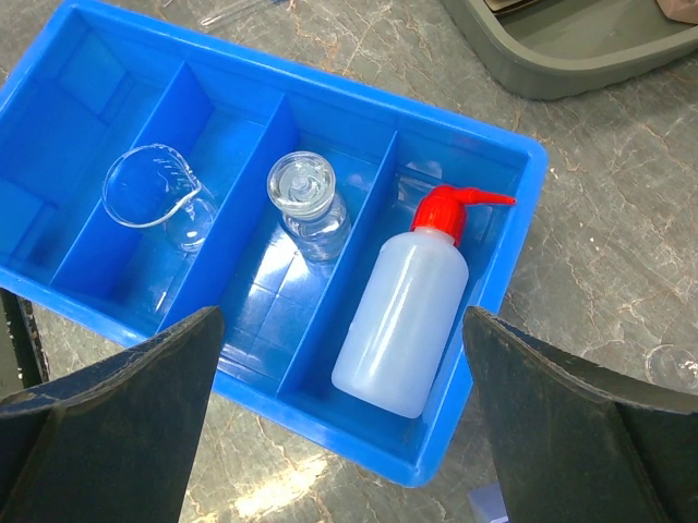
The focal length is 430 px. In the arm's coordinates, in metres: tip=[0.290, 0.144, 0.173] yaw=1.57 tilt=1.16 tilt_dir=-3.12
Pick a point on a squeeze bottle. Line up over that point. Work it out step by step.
Squeeze bottle: pixel (386, 365)
Spot straight below the gripper: (354, 351)
Error right in the image ≈ 0.018 m
Error up in the image ≈ -0.009 m
Image right, in the arm's axes = (cos(yaw), sin(yaw)) = (cos(1.57), sin(1.57)) = (0.001, 1.000)
Image up, in the arm's axes = (-sin(yaw), cos(yaw)) = (-1.000, 0.001)
Move = error right × image right + error up × image up = 0.018 × (0.001, 1.000) + (-0.009) × (-1.000, 0.001) = (0.009, 0.018) m
Goal = tip + move = (0.290, 0.144) + (0.009, 0.018) = (0.299, 0.162) m
Length of the move = √(0.009² + 0.018²) = 0.02012 m
Already lined up (within 0.02 m)? 0.02012 ≥ 0.02, so no
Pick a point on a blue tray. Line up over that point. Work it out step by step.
Blue tray: pixel (112, 81)
Spot straight below the gripper: (354, 351)
Error right in the image ≈ -0.197 m
Error up in the image ≈ 0.225 m
Image right, in the arm's axes = (cos(yaw), sin(yaw)) = (cos(1.57), sin(1.57)) = (0.001, 1.000)
Image up, in the arm's axes = (-sin(yaw), cos(yaw)) = (-1.000, 0.001)
Move = error right × image right + error up × image up = -0.197 × (0.001, 1.000) + 0.225 × (-1.000, 0.001) = (-0.225, -0.197) m
Goal = tip + move = (0.290, 0.144) + (-0.225, -0.197) = (0.065, -0.053) m
Length of the move = √((-0.225)² + (-0.197)²) = 0.299 m
Already lined up (within 0.02 m)? 0.299 ≥ 0.02, so no
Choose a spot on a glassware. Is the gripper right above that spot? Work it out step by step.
Glassware: pixel (301, 182)
Spot straight below the gripper: (354, 351)
Error right in the image ≈ -0.026 m
Error up in the image ≈ 0.088 m
Image right, in the arm's axes = (cos(yaw), sin(yaw)) = (cos(1.57), sin(1.57)) = (0.001, 1.000)
Image up, in the arm's axes = (-sin(yaw), cos(yaw)) = (-1.000, 0.001)
Move = error right × image right + error up × image up = -0.026 × (0.001, 1.000) + 0.088 × (-1.000, 0.001) = (-0.088, -0.026) m
Goal = tip + move = (0.290, 0.144) + (-0.088, -0.026) = (0.202, 0.118) m
Length of the move = √((-0.088)² + (-0.026)²) = 0.092 m
Lined up (within 0.02 m)? 0.092 ≥ 0.02, so no
